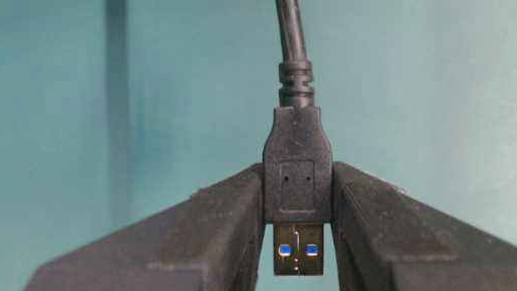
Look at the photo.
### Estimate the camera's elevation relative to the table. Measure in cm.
21.6 cm

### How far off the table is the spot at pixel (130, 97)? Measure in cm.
0.0 cm

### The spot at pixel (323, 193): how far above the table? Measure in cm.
8.9 cm

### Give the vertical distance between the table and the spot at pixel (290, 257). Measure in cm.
8.7 cm

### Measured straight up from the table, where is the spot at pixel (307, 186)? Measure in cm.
8.9 cm

